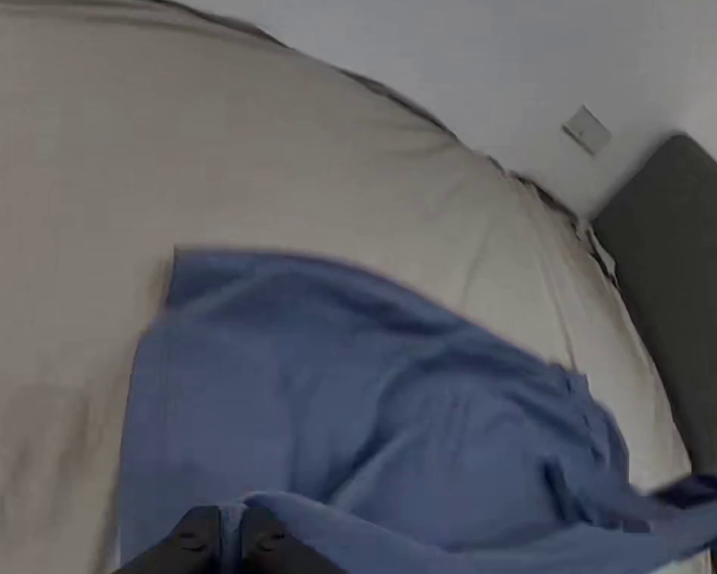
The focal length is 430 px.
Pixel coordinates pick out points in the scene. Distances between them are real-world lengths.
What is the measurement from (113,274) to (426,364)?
29.0cm

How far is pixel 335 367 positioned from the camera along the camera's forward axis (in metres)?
0.34

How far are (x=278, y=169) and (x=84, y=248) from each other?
0.28 m

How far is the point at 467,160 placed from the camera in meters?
1.02

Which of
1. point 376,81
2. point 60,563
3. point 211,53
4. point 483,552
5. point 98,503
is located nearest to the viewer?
point 60,563

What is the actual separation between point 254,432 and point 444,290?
0.34m

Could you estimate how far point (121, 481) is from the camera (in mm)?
200

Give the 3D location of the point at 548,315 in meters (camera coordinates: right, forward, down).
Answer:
(0.327, 0.704, 0.041)

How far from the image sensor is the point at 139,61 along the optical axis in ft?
1.74

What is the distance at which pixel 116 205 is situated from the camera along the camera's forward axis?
13.03 inches

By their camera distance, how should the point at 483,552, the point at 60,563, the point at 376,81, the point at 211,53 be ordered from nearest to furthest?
1. the point at 60,563
2. the point at 483,552
3. the point at 211,53
4. the point at 376,81

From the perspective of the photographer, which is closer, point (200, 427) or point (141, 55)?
point (200, 427)

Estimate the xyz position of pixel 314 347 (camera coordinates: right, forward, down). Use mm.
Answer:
(-34, 342, 48)

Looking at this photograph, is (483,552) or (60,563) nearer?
(60,563)

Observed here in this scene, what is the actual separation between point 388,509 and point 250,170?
380mm

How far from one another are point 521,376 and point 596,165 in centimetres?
107.0

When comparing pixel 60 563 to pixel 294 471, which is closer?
pixel 60 563

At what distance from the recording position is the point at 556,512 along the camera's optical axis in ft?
1.30

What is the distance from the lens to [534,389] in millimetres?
497

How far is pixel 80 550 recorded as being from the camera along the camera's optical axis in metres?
0.16

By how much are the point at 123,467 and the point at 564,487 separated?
0.44 metres

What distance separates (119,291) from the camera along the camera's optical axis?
0.28 m

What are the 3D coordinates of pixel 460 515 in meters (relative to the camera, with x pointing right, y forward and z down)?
(0.093, 0.318, 0.179)
